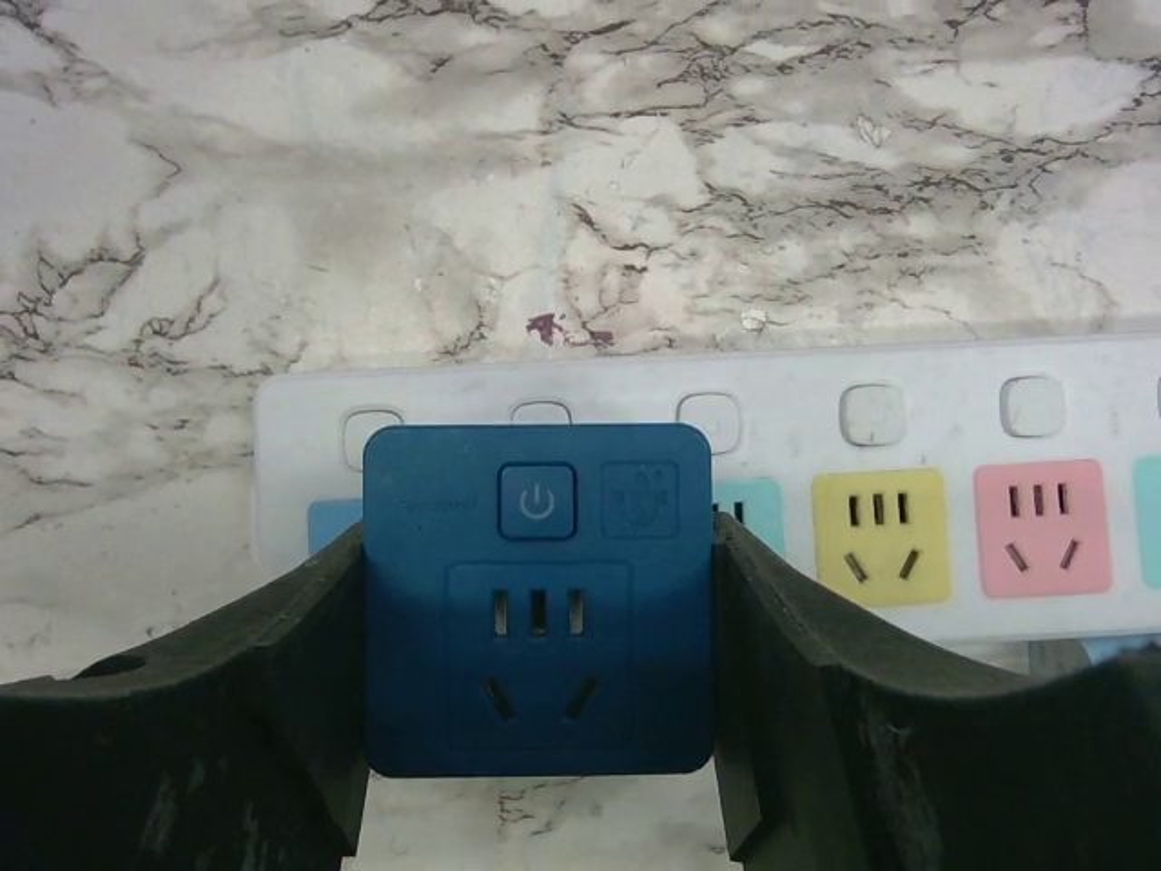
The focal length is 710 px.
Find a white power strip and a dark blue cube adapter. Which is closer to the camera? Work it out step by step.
White power strip: at (965, 548), depth ≈ 18.0 cm
Dark blue cube adapter: at (541, 621), depth ≈ 12.3 cm
Compare the depths: 12.3 < 18.0
Closer: dark blue cube adapter
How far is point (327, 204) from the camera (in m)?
0.208
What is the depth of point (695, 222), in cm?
21.1
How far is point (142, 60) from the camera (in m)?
0.208
